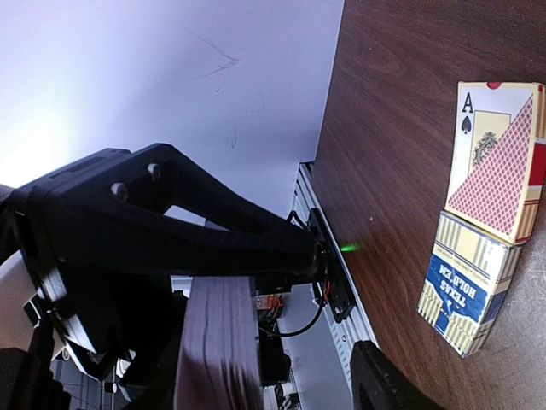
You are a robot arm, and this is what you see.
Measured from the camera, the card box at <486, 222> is 14.7 centimetres away.
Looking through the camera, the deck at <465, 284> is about 16.4 centimetres away.
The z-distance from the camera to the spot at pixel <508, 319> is 14.1 centimetres.
